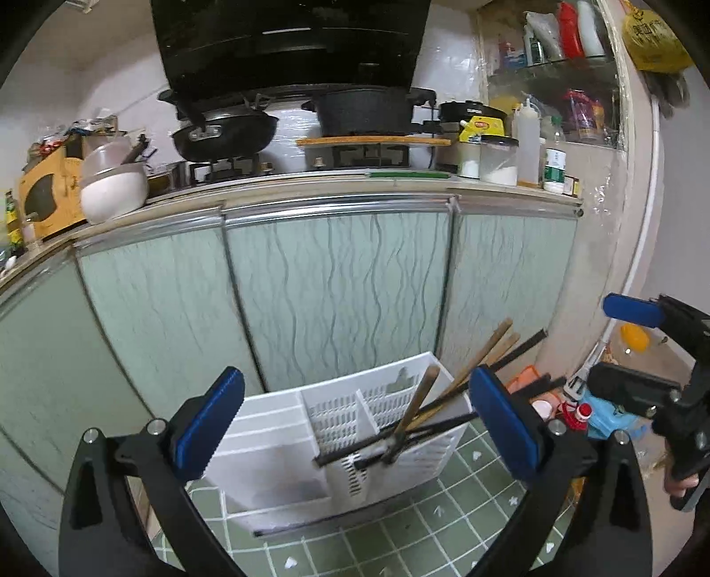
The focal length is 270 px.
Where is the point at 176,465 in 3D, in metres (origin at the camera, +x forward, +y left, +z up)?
(0.054, 0.051, -0.049)

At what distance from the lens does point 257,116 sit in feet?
1.840

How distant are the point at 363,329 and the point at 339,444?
0.338 m

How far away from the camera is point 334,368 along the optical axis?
65.3 centimetres

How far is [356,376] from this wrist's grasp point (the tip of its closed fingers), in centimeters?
12.2

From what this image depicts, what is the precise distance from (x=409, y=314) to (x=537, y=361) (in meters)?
0.584

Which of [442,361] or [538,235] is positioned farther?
[442,361]

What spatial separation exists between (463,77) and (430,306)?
1.009 metres

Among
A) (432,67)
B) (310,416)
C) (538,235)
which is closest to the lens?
(310,416)

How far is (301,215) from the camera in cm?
47.4

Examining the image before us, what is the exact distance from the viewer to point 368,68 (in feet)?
1.720

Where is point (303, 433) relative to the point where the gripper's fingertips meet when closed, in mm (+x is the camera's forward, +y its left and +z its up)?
(54, 39, -70)

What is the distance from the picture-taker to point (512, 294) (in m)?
0.618

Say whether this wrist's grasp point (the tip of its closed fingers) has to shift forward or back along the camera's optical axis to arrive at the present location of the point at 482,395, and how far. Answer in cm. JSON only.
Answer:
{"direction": "back", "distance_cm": 3.5}

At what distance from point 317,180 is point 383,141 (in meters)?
0.242

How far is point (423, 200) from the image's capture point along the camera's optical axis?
1.615 ft

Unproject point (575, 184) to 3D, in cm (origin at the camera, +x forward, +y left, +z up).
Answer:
(52.5, -60.9, 30.3)

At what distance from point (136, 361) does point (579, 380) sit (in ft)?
4.209

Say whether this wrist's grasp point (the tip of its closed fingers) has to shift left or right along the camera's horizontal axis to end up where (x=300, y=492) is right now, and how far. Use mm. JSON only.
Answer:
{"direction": "left", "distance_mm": 49}

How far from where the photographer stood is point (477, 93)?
33.41 inches

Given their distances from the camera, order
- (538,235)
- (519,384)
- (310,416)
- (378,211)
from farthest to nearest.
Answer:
(519,384) → (538,235) → (378,211) → (310,416)

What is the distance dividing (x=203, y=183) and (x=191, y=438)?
2.599 feet

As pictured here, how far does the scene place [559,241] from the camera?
1.890ft

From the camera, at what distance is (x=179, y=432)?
63 millimetres

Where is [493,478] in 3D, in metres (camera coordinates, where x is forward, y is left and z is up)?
(0.281, -0.193, -0.258)

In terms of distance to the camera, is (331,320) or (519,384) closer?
(331,320)
